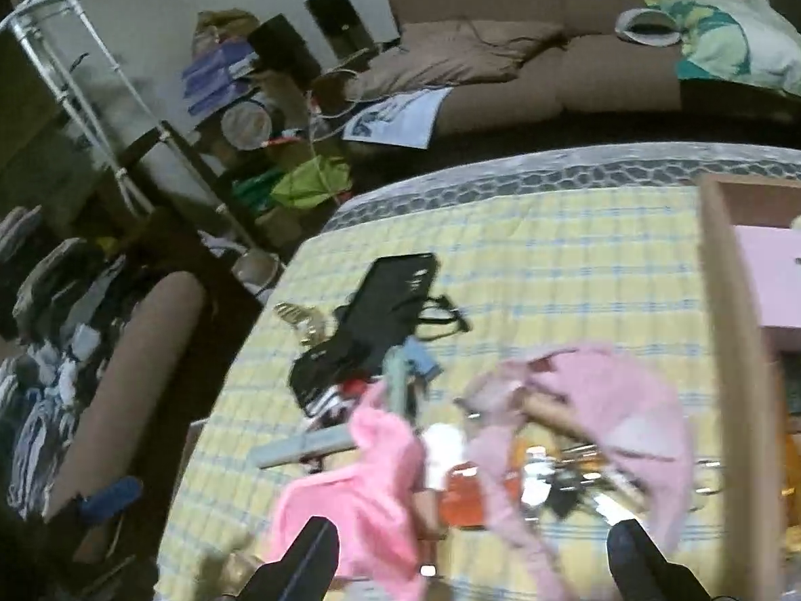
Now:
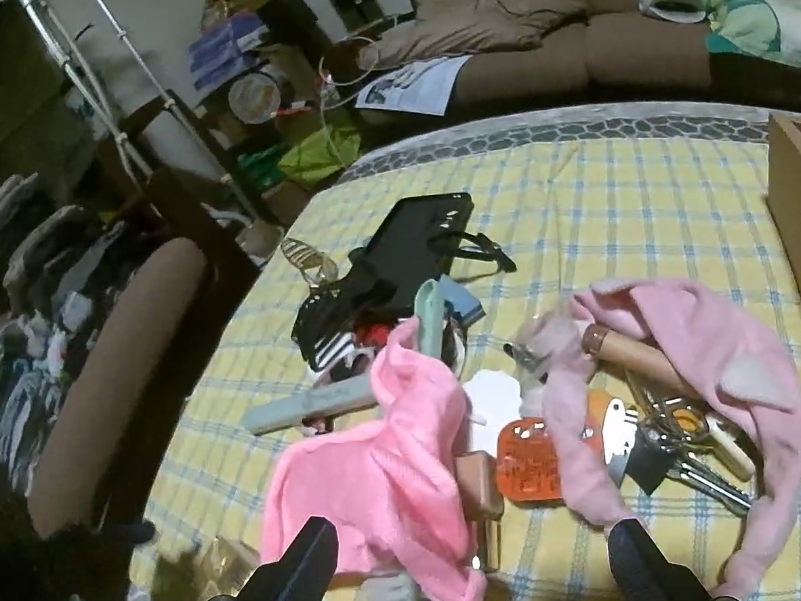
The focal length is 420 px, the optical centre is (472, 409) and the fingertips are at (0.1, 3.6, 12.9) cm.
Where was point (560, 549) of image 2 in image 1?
[491, 562]
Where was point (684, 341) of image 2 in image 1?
[590, 400]
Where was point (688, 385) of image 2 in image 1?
[590, 438]
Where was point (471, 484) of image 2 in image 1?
[423, 513]
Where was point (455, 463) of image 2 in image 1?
[412, 497]
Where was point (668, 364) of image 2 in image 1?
[577, 420]
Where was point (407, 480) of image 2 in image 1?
[370, 513]
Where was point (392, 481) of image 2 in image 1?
[360, 513]
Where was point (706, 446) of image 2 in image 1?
[607, 485]
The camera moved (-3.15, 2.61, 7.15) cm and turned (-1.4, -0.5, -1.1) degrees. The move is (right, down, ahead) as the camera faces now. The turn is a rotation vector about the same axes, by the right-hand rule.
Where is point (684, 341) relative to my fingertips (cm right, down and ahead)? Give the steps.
Match in image 1: (590, 400)
Lens distortion: too large to triangulate
Depth ≈ 19.9 cm
Right of the camera ≈ 11.2 cm
Down from the camera ≈ -3.6 cm
From the fingertips = (right, down, depth) - fingertips = (11.2, -3.6, 19.9) - (0.1, 3.6, 12.9) = (11.1, -7.2, 7.0) cm
Between the fingers? no
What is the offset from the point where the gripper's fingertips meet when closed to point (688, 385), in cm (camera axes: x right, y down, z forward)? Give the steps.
Match in image 1: (590, 438)
Lens distortion: too large to triangulate
Depth ≈ 19.6 cm
Right of the camera ≈ 11.2 cm
Down from the camera ≈ -1.3 cm
From the fingertips = (right, down, depth) - fingertips = (11.2, -1.3, 19.6) - (0.1, 3.6, 12.9) = (11.1, -4.9, 6.7) cm
Between the fingers? no
